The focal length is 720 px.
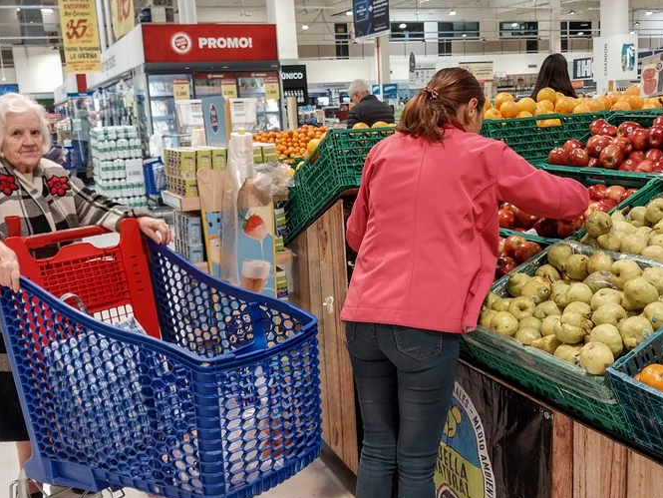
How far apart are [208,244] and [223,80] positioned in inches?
312

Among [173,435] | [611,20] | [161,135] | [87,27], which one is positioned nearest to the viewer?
[173,435]

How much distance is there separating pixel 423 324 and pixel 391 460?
0.50 meters

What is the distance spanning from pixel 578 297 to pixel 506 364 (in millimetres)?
280

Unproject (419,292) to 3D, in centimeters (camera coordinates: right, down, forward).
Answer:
(24, 12, 198)

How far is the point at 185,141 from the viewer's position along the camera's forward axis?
669 centimetres

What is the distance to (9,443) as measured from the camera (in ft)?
12.7

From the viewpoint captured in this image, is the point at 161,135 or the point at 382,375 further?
the point at 161,135

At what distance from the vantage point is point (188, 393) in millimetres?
1911

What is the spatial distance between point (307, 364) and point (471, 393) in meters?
0.54

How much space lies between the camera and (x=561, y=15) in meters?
29.1

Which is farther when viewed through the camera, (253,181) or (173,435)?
(253,181)

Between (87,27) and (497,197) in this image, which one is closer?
(497,197)

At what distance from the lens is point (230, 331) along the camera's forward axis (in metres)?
2.44

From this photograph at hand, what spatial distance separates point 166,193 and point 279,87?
7816 millimetres

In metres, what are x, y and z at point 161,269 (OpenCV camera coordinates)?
(-0.60, 0.07, 2.59)

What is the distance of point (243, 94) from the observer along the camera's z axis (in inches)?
443

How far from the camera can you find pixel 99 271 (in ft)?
8.30

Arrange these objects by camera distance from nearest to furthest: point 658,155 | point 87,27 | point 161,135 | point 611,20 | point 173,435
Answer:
point 173,435 < point 658,155 < point 161,135 < point 87,27 < point 611,20

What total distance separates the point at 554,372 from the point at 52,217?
6.42 ft

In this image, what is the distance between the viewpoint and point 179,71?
10.8m

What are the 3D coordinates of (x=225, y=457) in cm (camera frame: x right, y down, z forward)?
(-28, 56, 195)

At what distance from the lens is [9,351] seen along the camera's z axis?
7.32 ft
